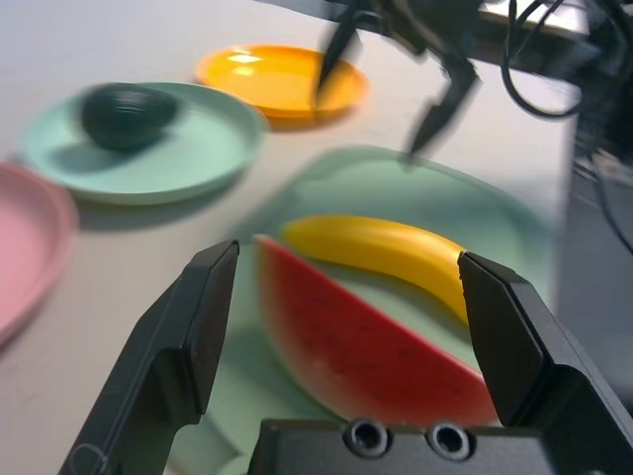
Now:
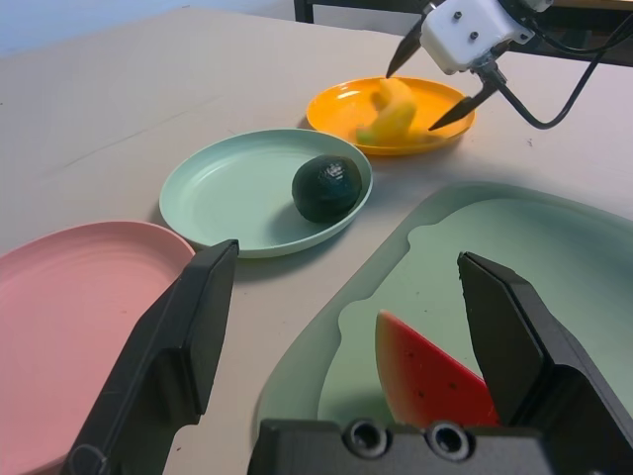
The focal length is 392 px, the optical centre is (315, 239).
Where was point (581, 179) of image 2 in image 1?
[447, 148]
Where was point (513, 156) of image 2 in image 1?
[394, 126]
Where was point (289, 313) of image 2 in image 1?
[171, 256]
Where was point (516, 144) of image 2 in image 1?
[397, 116]
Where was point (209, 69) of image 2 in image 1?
[92, 15]
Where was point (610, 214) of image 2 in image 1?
[467, 177]
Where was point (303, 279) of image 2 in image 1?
[187, 225]
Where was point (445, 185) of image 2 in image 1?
[332, 146]
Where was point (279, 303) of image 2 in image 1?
[161, 247]
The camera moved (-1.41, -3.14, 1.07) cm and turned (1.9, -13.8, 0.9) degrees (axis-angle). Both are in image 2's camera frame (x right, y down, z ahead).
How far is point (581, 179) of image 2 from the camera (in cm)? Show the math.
Match in image 1: (447, 148)
Lens distortion: small
With the camera's turn undone = (447, 148) rotated by (-1.9, 13.8, -0.9) degrees = (561, 148)
Shift in y = 148 - 179 = -31 px
Pixels from centre = 148 - 239 = -91 px
Depth = (focal length · move down - pixels from centre · move ahead) / shift = (392 · (-3.14) - (-91) · 1.07) / (-31) = (-1230.88 - (-97.37)) / (-31) = -1133.51 / (-31) = 36.6 cm
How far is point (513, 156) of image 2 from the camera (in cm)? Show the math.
Match in image 1: (394, 126)
Lens distortion: small
With the camera's turn undone = (394, 126) rotated by (-1.9, 13.8, -0.9) degrees = (496, 129)
Shift in y = 129 - 156 = -27 px
Pixels from centre = 129 - 239 = -110 px
Depth = (focal length · move down - pixels from centre · move ahead) / shift = (392 · (-3.14) - (-110) · 1.07) / (-27) = (-1230.88 - (-117.7)) / (-27) = -1113.18 / (-27) = 41.2 cm
